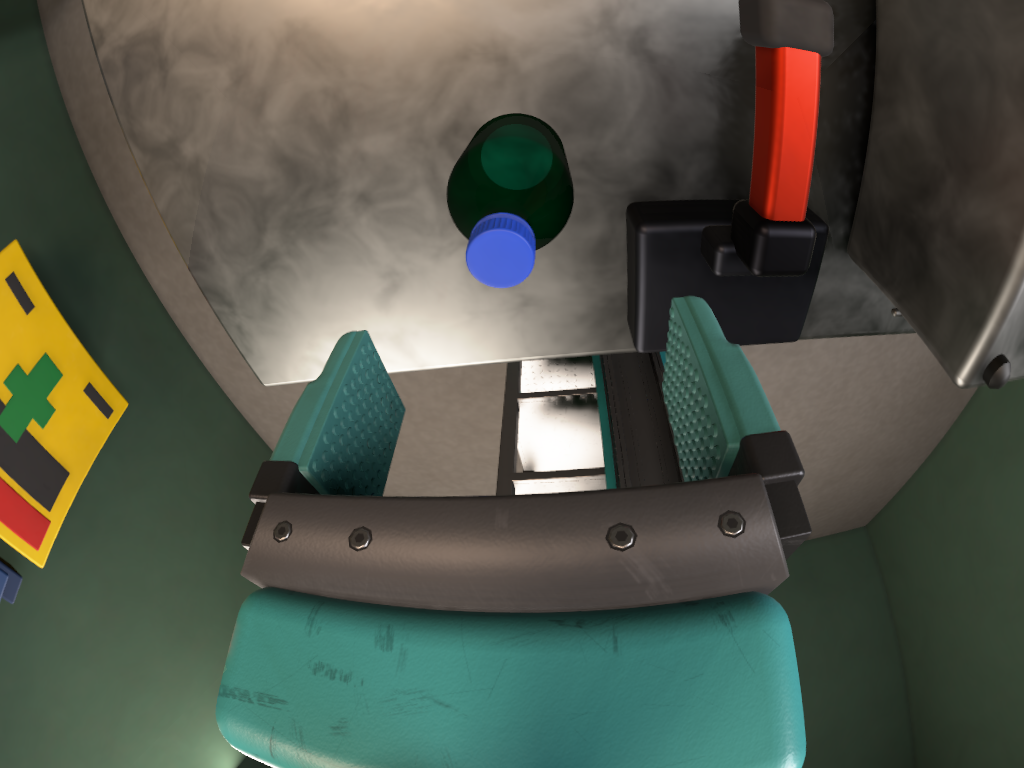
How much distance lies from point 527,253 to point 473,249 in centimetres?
2.1

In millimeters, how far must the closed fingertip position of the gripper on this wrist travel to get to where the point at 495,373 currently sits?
1505

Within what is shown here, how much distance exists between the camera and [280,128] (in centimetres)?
25.3

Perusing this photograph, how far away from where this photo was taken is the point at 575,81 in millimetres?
232

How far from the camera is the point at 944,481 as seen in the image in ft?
5.846

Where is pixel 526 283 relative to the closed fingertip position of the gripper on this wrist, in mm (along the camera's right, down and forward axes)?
(9, -78, 224)

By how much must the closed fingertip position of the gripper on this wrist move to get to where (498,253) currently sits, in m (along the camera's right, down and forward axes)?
(-0.008, -0.044, 0.030)

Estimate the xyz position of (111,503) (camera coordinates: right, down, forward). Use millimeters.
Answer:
(-1562, 466, 1069)

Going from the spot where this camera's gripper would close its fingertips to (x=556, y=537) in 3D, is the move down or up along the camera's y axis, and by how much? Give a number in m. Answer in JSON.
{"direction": "down", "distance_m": 0.031}

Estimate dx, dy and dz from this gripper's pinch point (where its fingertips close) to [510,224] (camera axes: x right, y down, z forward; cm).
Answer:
(-0.4, -5.5, 2.7)

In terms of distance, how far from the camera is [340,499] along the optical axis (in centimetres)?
7.2

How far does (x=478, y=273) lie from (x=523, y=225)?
0.027 m

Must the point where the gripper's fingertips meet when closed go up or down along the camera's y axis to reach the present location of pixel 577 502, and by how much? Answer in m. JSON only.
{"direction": "down", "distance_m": 0.027}

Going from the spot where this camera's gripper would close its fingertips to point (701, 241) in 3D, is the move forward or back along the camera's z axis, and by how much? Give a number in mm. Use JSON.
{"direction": "forward", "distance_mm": 124}

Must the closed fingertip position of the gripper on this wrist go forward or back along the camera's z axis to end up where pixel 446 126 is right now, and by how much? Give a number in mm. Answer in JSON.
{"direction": "forward", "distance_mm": 129}

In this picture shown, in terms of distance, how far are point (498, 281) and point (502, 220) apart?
0.025m

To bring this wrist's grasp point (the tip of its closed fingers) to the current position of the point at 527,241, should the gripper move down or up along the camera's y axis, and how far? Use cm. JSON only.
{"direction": "up", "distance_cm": 4.7}

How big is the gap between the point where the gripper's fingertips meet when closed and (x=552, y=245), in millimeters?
224

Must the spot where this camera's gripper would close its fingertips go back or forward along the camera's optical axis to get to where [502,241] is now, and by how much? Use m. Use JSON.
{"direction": "forward", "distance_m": 0.026}

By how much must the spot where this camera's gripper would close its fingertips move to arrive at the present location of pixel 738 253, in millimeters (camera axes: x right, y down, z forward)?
(135, -72, 93)
